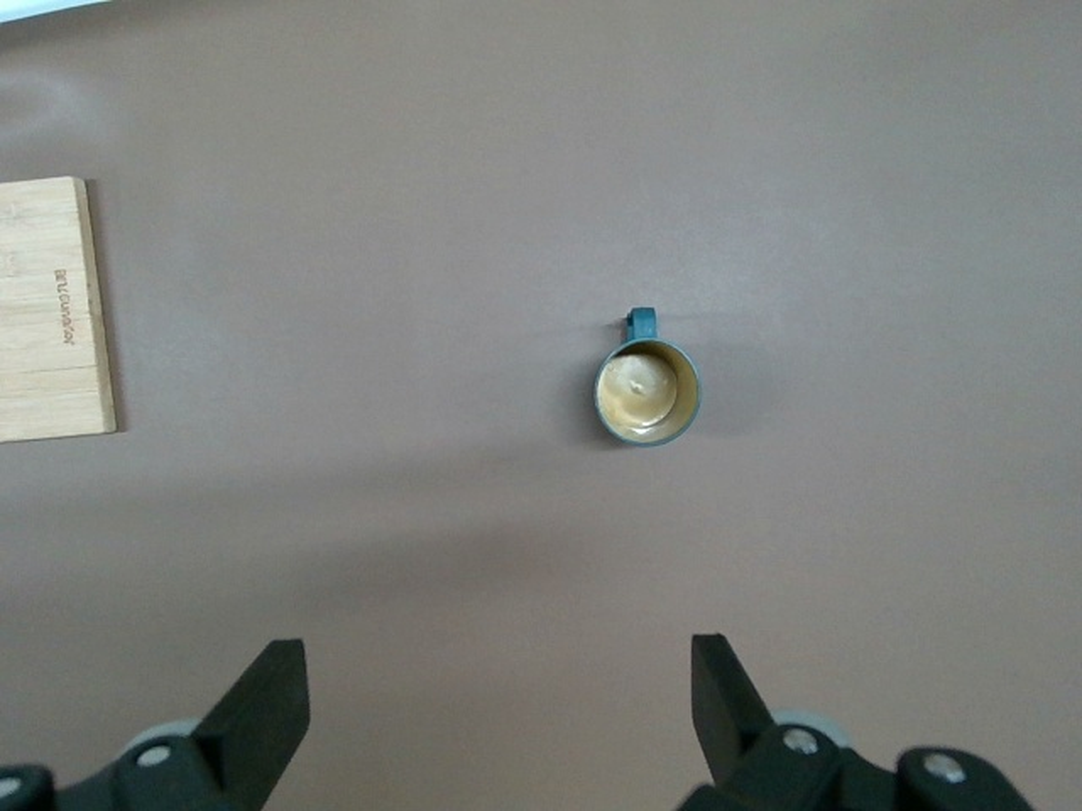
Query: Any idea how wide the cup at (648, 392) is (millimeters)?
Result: 94 millimeters, roughly.
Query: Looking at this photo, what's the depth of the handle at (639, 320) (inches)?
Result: About 21.1 inches.
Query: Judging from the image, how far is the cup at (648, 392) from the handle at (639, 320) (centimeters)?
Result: 7.9 centimeters
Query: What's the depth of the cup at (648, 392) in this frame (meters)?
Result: 0.587 meters.
